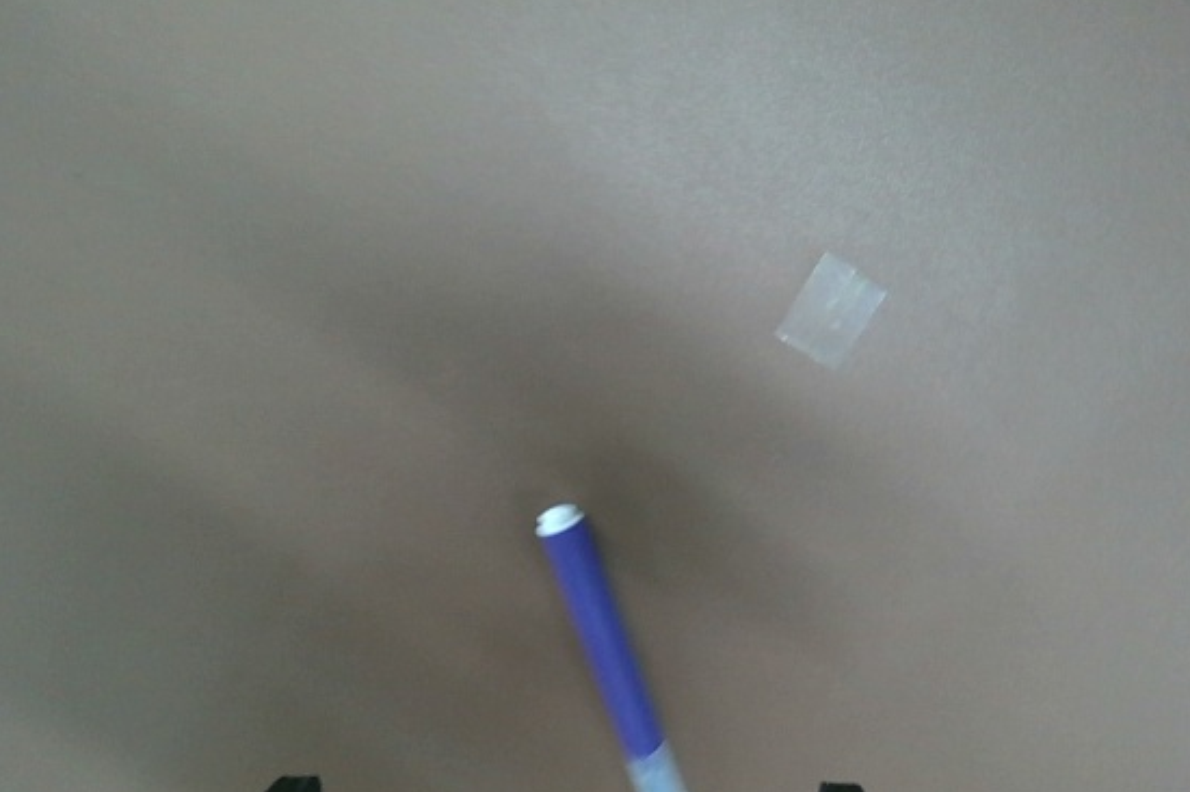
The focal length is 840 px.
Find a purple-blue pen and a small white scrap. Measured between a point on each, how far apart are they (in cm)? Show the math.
Purple-blue pen: at (563, 529), depth: about 28.7 cm
Small white scrap: at (838, 301), depth: about 26.4 cm
Offset across the image: about 11.4 cm
Depth offset = 28.7 - 26.4 = 2.3 cm
Distance = sqrt(offset across the image^2 + depth offset^2) = sqrt(11.4^2 + 2.3^2) = 11.6 cm
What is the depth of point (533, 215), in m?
0.265
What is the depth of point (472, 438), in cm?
28.8
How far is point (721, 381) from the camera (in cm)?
27.4
